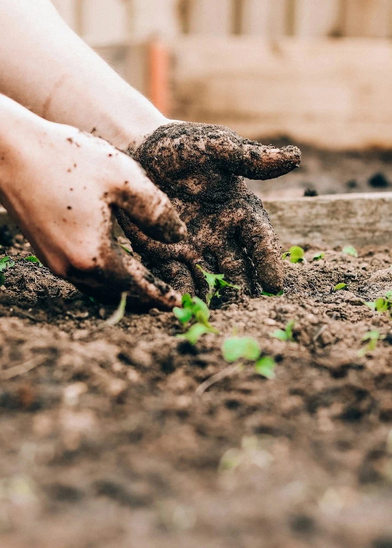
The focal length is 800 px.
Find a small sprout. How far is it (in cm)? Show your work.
Location: (248, 354)
Edges: (223, 341), (274, 369)
Apparent size = sqrt((274 - 223)^2 + (369 - 341)^2) = 58 px
True size: about 3.0 cm
Distance from the camera = focal length * true size / apparent size = 800 * 3.0 / 58 = 41.4 cm
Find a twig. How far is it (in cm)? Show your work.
Location: (217, 378)
Edges: (194, 393), (241, 363)
Apparent size = sqrt((241 - 194)^2 + (393 - 363)^2) = 56 px
True size: about 2.9 cm
Distance from the camera = focal length * true size / apparent size = 800 * 2.9 / 56 = 41.4 cm
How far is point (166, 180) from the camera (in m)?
0.558
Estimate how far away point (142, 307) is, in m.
0.494
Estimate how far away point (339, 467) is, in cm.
36.5
